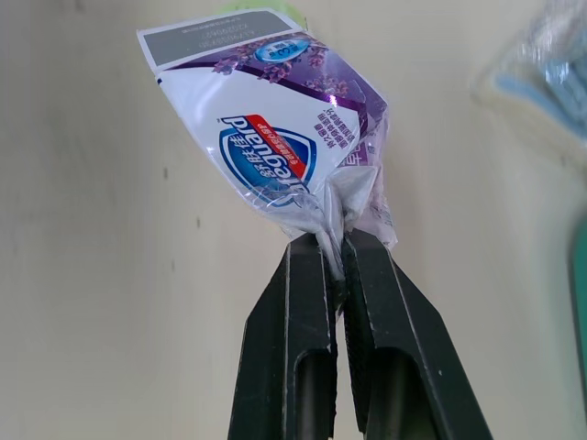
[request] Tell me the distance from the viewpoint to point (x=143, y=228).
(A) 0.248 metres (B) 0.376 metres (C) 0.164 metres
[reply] C
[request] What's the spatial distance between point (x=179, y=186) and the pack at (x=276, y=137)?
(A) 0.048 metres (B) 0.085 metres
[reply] B
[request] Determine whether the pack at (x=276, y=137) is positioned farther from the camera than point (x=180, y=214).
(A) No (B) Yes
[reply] A
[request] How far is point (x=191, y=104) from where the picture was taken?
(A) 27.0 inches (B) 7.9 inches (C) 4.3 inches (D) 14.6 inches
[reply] C
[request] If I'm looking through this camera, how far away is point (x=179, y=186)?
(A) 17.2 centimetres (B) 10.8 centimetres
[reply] A
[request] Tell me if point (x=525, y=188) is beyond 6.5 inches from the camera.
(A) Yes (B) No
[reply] A
